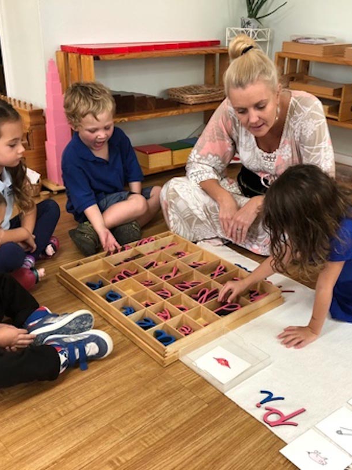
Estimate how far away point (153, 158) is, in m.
2.78
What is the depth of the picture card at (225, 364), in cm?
135.8
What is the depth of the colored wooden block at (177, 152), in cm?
289.1
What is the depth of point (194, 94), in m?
2.94
